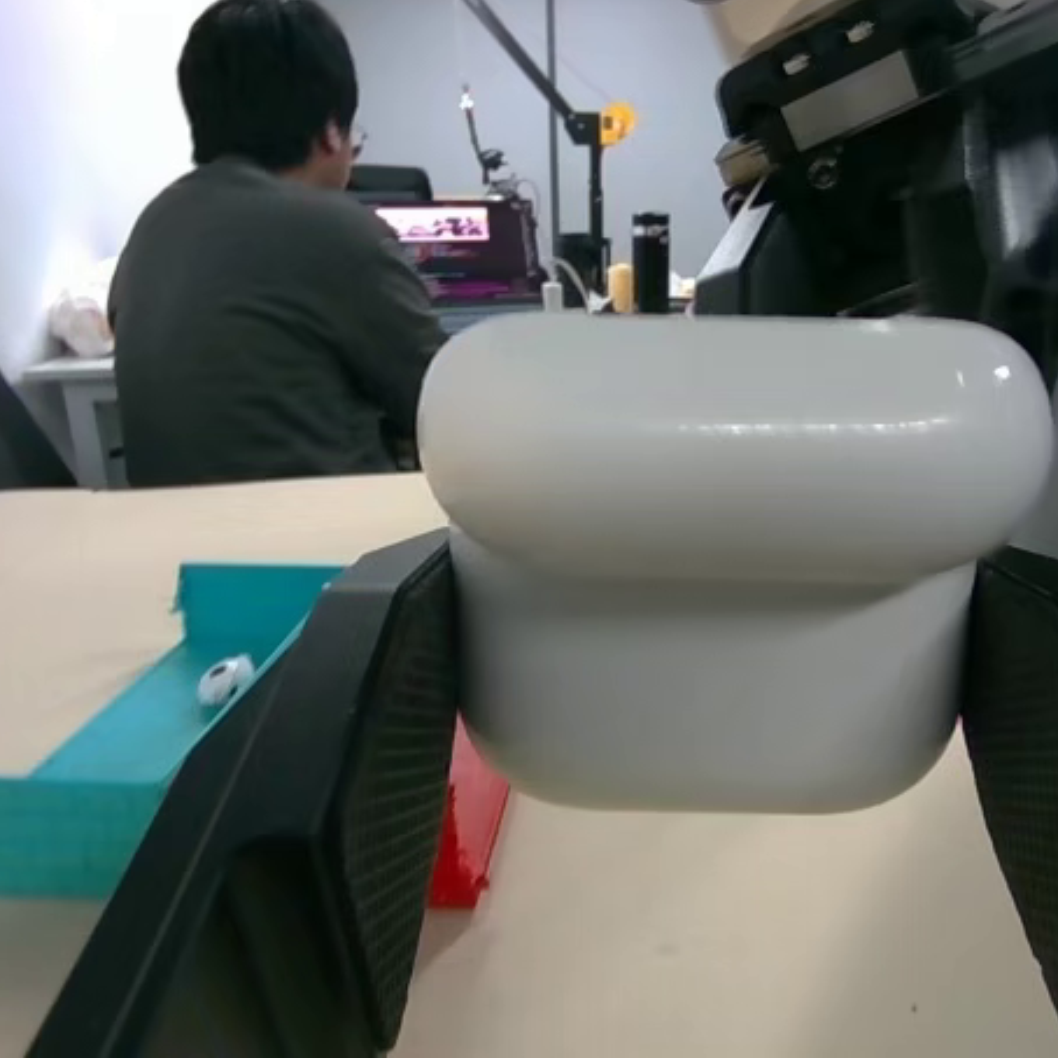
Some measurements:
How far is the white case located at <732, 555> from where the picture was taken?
77 millimeters.
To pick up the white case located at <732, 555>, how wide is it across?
49 millimeters.
